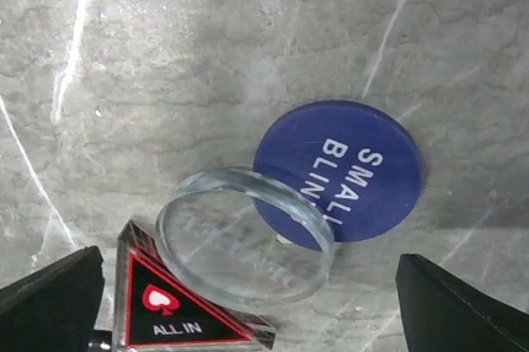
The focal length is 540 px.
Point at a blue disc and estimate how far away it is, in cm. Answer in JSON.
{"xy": [336, 149], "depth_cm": 14.8}
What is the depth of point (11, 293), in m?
0.10
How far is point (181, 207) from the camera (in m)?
0.17
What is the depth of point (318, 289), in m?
0.18
